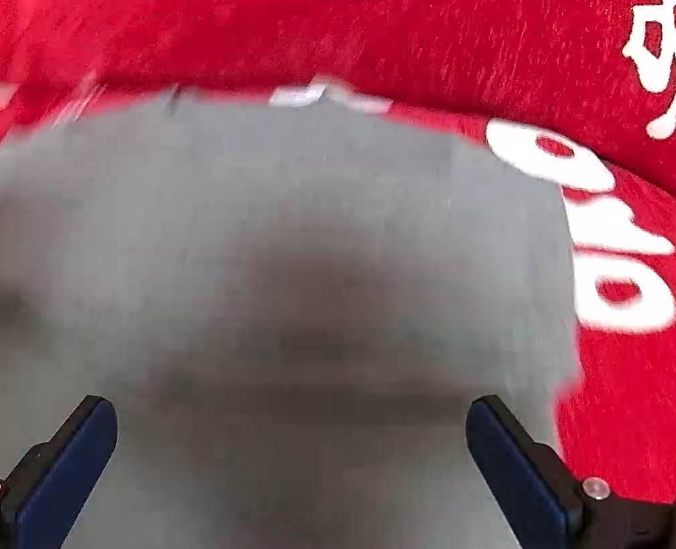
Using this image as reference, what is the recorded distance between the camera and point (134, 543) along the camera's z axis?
131mm

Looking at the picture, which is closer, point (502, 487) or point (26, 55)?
point (502, 487)

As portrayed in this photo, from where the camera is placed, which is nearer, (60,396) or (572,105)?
(60,396)

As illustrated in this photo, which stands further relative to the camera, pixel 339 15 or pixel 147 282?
pixel 339 15

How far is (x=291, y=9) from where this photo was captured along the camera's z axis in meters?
0.261

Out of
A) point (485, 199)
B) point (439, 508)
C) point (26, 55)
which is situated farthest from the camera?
point (26, 55)

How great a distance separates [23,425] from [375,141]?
0.908 ft

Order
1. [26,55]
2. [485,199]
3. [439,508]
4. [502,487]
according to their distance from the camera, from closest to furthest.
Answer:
1. [502,487]
2. [439,508]
3. [485,199]
4. [26,55]

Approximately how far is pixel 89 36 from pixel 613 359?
476 mm

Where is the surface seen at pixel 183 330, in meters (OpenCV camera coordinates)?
(-0.071, 0.026, 0.181)

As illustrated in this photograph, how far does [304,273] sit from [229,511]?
11.5cm

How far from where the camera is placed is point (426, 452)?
0.161 meters

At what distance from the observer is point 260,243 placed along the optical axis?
8.40 inches

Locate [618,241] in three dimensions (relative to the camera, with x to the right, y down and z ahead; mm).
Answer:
(209, -25, 257)

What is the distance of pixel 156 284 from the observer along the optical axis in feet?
0.629

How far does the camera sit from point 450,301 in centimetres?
19.1

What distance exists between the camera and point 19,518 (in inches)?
1.94

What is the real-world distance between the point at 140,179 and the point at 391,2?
0.213m

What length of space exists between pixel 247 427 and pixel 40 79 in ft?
1.439

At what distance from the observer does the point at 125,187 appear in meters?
0.238

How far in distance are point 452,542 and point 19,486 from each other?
154 mm

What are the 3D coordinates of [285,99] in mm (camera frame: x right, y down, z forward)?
(-41, -145, 321)

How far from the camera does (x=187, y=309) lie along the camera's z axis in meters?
0.185
